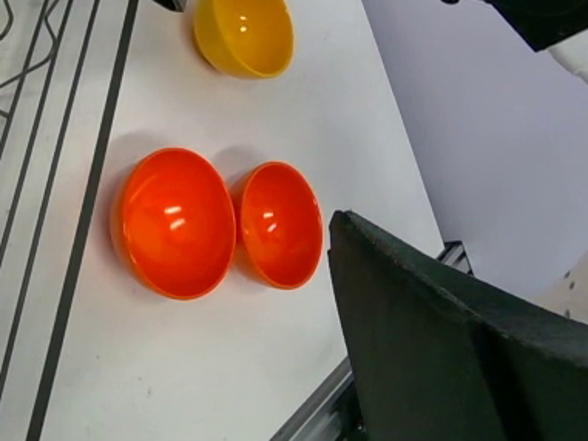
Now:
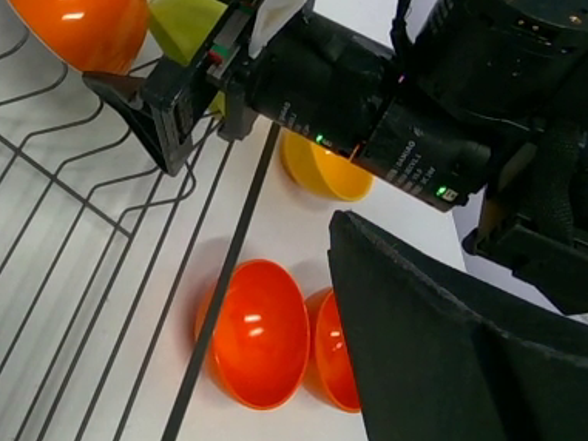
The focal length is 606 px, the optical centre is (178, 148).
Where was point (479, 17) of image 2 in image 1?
moved
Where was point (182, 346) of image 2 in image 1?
[101, 246]
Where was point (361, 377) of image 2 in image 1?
on the gripper
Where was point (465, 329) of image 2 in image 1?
on the gripper
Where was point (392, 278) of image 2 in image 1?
on the gripper
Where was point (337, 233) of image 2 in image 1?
on the gripper
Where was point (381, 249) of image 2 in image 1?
on the gripper
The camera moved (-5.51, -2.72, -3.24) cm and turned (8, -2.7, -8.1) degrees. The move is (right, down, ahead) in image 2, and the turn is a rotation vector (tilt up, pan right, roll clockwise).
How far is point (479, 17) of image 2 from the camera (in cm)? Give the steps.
Same point in image 1: it moved, so can't triangulate
Depth ≈ 21.3 cm
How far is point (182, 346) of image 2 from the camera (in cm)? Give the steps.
Same point in image 1: (101, 246)
Lens distortion: small
Without the rotation = (101, 246) rotated by (-8, 2.7, 8.1) degrees = (108, 324)
Shift in x = 108 - 182 = -74 px
Pixels from centre = 108 - 178 = -70 px
Depth = (focal length * move right - pixels from centre * move ahead) / shift = (606 * (-5.51) - (-70) * (-3.24)) / (-74) = (-3339.06 - 226.8) / (-74) = -3565.86 / (-74) = 48.2 cm
